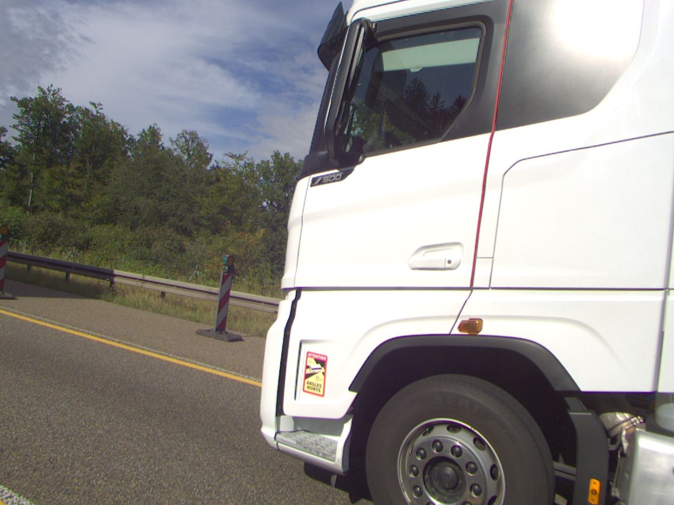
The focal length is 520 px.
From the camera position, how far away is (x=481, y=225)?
2.81 metres

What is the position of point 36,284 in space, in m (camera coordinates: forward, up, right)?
(14.26, -0.87, -8.48)

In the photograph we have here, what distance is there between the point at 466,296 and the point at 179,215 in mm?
67444

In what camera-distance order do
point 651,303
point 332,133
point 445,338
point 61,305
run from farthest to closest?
point 61,305 → point 332,133 → point 445,338 → point 651,303

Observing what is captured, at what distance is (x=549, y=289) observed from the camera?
262 centimetres

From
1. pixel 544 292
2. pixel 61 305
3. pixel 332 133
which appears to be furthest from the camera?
pixel 61 305

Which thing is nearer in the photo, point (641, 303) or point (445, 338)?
point (641, 303)

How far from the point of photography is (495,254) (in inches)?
108

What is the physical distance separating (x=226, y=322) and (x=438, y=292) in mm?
7319

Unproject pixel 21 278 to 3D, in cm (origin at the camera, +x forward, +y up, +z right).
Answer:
(1479, -73, -924)

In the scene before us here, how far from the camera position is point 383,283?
3054 mm

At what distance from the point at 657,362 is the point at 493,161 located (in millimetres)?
1200

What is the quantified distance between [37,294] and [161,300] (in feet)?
9.57

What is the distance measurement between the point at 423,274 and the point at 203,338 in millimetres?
6927

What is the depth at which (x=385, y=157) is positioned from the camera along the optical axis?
3.09 meters

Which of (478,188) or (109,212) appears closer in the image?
(478,188)

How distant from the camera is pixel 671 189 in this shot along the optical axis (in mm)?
2433

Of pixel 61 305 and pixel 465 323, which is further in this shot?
pixel 61 305

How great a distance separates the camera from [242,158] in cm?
4753

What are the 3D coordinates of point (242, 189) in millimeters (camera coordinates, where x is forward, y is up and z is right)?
(48618, 5644, -8926)

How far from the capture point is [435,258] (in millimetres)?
2922

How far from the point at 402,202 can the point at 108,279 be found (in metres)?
12.1

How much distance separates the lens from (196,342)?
8.73 metres
